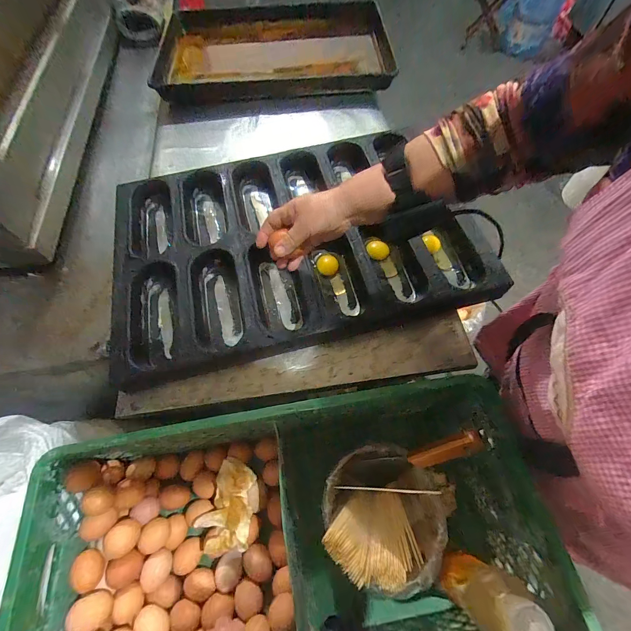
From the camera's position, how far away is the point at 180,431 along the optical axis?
17.23 inches

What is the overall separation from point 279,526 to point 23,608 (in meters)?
0.32

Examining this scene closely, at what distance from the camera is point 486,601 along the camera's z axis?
33.9 centimetres

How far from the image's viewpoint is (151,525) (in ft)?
1.60

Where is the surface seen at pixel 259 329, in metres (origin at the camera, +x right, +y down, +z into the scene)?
(-0.081, 0.021, 0.448)

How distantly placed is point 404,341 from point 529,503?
26.4 centimetres

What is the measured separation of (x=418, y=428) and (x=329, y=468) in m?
0.18

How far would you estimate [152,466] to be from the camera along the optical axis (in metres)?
0.53

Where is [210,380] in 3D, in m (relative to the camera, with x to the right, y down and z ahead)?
(-0.160, 0.099, 0.470)

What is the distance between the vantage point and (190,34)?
0.89 meters

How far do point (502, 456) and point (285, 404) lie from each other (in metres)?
0.32

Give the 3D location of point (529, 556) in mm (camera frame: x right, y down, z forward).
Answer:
(279, 314, 404)

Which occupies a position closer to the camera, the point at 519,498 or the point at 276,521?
the point at 519,498

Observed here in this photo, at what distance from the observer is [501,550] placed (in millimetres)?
470

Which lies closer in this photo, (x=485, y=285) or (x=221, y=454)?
(x=485, y=285)

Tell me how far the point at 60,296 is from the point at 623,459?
0.78 meters

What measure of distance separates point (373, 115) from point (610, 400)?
0.82 meters

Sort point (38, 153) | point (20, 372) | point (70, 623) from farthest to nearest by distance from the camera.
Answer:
point (38, 153)
point (20, 372)
point (70, 623)

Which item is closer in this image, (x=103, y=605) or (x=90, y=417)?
(x=103, y=605)

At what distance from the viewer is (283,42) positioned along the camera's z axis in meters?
0.97

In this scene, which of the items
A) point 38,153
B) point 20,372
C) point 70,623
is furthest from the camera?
point 38,153

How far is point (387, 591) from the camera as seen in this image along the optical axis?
0.39 m

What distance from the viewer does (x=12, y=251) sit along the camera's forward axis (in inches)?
21.50
